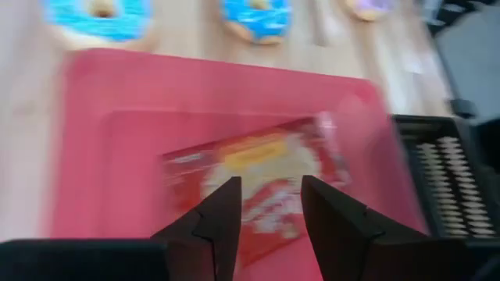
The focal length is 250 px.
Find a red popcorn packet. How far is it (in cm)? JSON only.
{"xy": [287, 151], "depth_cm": 24.0}
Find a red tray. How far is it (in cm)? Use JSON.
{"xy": [153, 104], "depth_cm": 22.0}
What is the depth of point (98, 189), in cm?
18.7
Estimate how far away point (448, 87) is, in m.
0.413
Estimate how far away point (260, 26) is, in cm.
27.0
